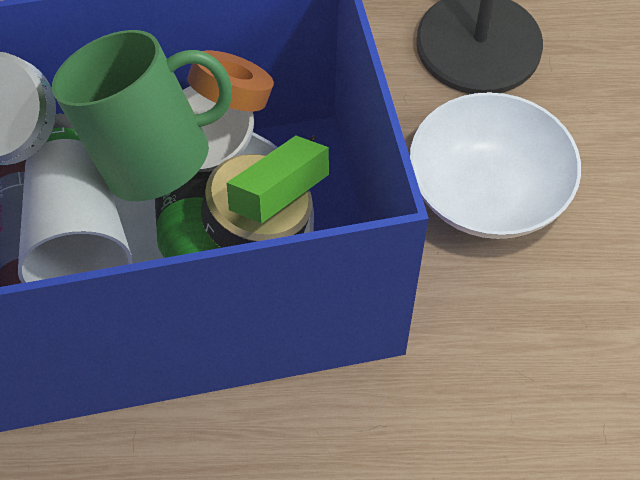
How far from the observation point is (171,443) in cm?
104.2

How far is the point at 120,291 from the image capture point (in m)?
0.892

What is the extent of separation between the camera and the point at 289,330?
100.0 cm

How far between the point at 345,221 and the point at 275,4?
0.688ft

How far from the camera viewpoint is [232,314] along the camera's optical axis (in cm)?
95.7

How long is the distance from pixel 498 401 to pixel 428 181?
21.5 cm

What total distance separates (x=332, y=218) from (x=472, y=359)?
0.181m

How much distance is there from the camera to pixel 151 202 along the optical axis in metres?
1.144

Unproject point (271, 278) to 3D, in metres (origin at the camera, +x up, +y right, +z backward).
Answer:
(-0.028, -0.035, -0.923)

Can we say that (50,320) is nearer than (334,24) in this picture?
Yes

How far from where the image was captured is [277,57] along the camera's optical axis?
1116 millimetres

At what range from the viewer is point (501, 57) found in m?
1.235

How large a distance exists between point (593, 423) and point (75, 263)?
442 millimetres

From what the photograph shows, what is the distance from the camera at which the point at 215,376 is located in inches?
41.04

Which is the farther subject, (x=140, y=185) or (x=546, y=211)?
(x=546, y=211)

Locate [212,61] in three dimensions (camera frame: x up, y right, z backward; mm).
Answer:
(131, -79, -941)

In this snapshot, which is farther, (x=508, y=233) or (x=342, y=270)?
(x=508, y=233)
